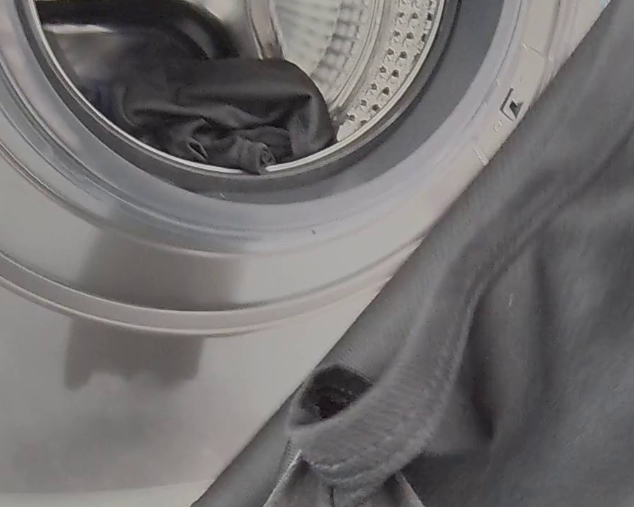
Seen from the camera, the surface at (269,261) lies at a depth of 0.24 m.
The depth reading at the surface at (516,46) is 0.23 m.
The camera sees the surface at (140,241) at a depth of 0.19 m.
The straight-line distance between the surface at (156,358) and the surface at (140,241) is 0.09 m.
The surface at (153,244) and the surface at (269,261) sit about 0.07 m from each other.
